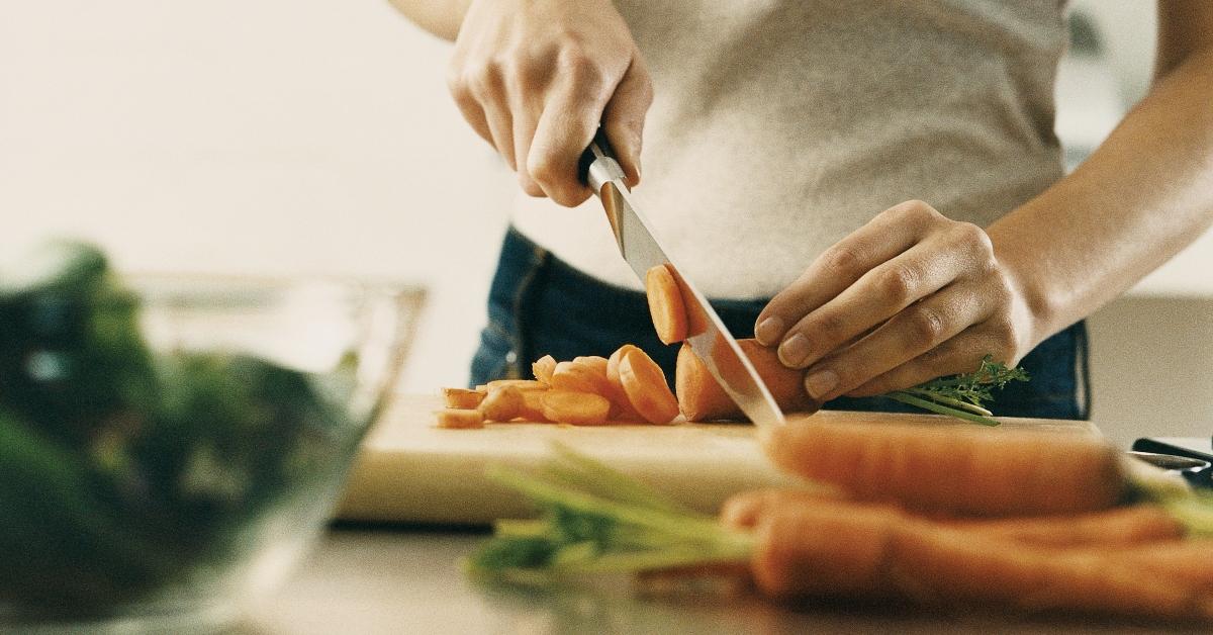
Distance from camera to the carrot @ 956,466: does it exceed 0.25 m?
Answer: Yes
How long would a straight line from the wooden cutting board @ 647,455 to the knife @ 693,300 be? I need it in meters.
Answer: 0.151
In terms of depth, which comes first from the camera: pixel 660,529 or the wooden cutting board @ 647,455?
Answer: pixel 660,529
